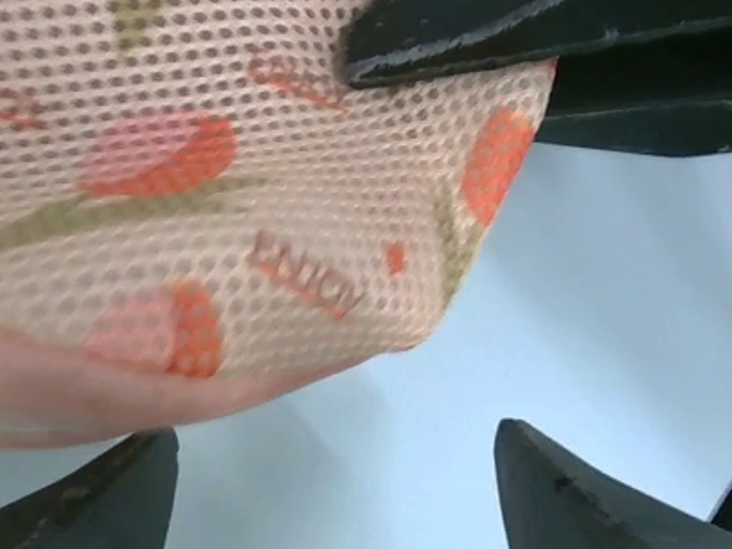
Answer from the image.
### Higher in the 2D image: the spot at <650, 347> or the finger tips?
the spot at <650, 347>

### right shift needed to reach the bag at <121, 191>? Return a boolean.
false

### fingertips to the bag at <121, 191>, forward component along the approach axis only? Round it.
2 cm

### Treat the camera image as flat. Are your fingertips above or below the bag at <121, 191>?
below

